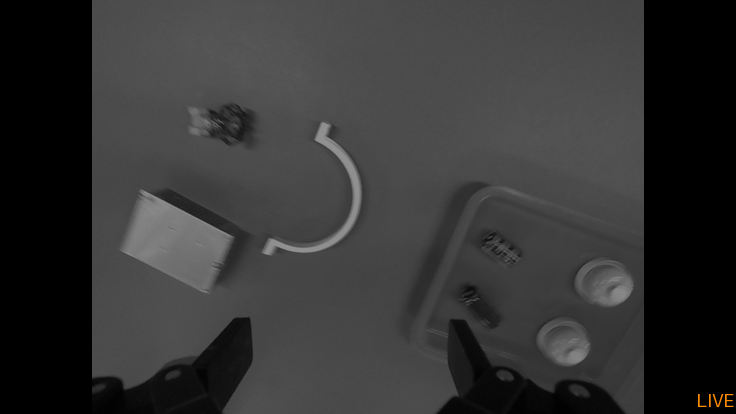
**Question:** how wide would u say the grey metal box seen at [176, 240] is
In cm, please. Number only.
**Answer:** 13.7

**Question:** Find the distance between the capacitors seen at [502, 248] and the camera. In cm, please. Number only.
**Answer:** 43.9

